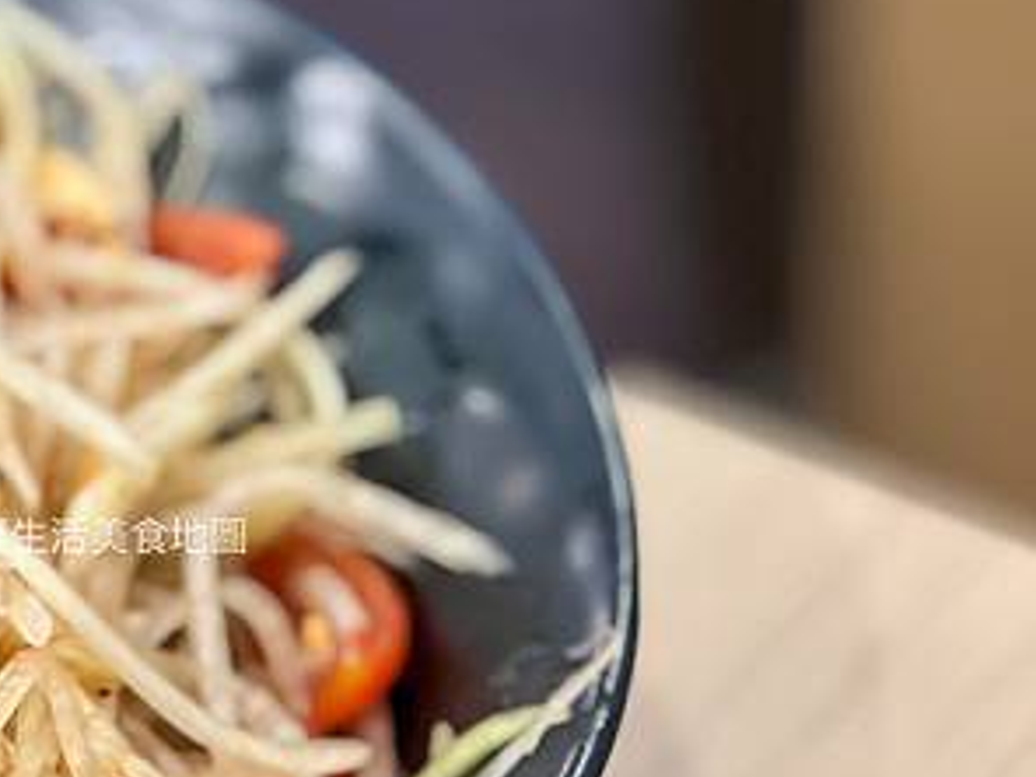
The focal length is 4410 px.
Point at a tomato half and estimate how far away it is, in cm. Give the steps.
Position in the image: (341, 642)
Edges: (302, 526), (369, 712)
Size in the image = √((369 - 302)² + (712 - 526)²) = 198 px
Actual size ≈ 2.3 cm
Distance from the camera = focal length · actual size / size in the image = 4410 · 2.3 / 198 = 51.2 cm
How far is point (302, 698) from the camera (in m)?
0.514
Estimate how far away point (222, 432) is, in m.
0.545
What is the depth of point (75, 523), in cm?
50.4
